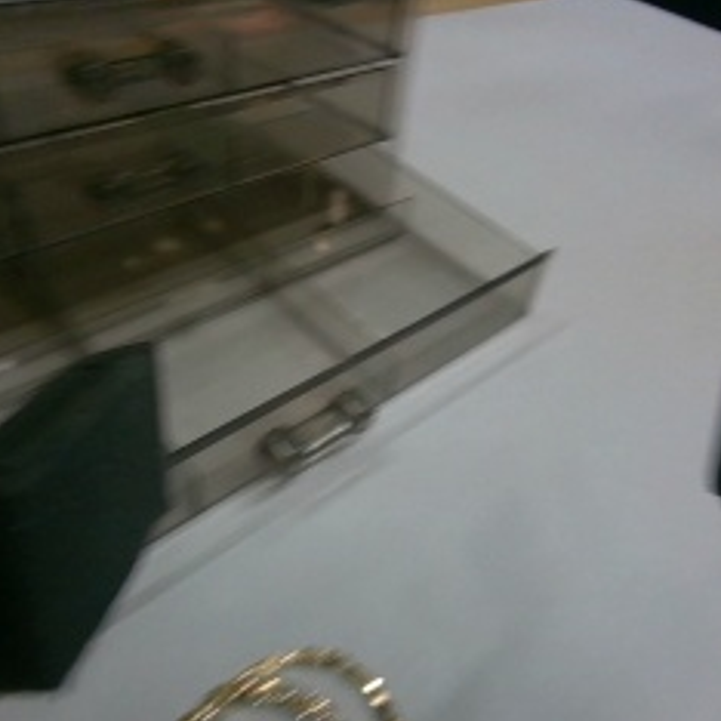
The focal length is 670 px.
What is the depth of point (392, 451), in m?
0.207
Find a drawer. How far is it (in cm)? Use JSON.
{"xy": [309, 306], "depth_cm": 25.0}
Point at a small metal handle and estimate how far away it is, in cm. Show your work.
Position in the image: (300, 445)
Opposite edges: (268, 460), (374, 404)
Apparent span = √((374 - 268)² + (460 - 404)²) = 120 px
Actual span ≈ 3.5 cm
Depth = focal length × actual span / apparent span = 670 × 3.5 / 120 = 19.5 cm
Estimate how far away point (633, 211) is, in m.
0.342
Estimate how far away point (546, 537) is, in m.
0.192
